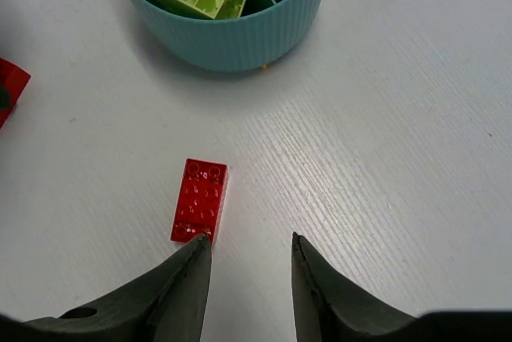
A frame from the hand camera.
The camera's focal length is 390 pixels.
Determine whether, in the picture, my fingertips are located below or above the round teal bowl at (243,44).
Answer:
In the picture, the fingertips are below the round teal bowl at (243,44).
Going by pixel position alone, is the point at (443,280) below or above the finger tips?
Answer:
In the photo, the point at (443,280) is below the finger tips.
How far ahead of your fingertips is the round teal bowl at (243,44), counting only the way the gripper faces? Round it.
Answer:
The round teal bowl at (243,44) lies ahead of the gripper tips, along the gripper axis, by 0.16 m.
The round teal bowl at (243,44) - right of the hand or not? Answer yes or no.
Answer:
No.
